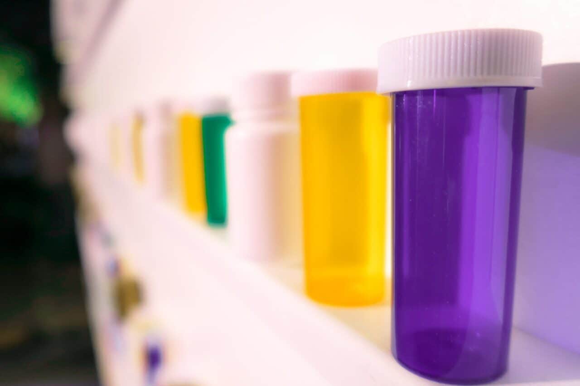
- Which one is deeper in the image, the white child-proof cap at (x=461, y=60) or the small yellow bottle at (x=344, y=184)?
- The small yellow bottle sits farther back.
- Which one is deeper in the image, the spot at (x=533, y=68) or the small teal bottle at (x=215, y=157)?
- The small teal bottle at (x=215, y=157) sits farther back.
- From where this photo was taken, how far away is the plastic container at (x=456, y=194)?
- Depth: 193 mm.
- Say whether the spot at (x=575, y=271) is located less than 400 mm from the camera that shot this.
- yep
